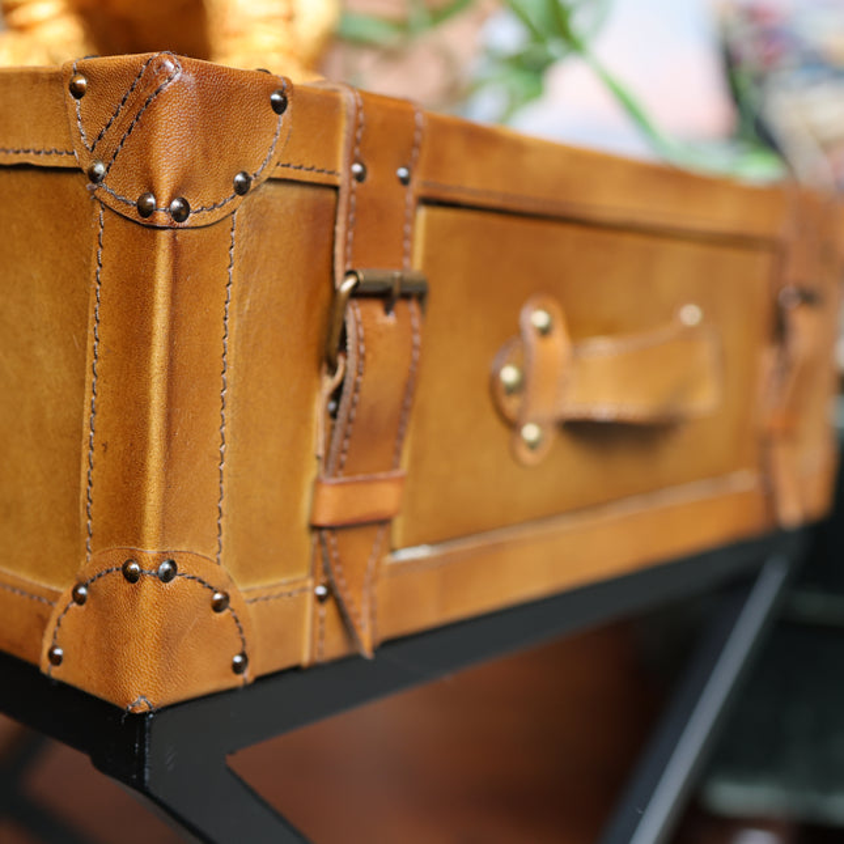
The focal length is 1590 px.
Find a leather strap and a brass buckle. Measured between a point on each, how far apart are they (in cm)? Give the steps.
Leather strap: pixel (370, 360), depth ~ 55.7 cm
Brass buckle: pixel (370, 289), depth ~ 55.6 cm
Offset across the image ~ 2.5 cm
Depth offset = 55.7 - 55.6 = 0.1 cm
Straight-line distance = sqrt(offset across the image**2 + depth offset**2) = sqrt(2.5**2 + 0.1**2) = 2.5 cm
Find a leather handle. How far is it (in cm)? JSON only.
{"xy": [602, 374], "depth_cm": 67.6}
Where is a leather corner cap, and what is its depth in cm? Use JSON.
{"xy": [175, 134], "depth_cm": 49.3}
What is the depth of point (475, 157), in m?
0.601
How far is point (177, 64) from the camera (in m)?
0.489
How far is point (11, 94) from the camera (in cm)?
52.9
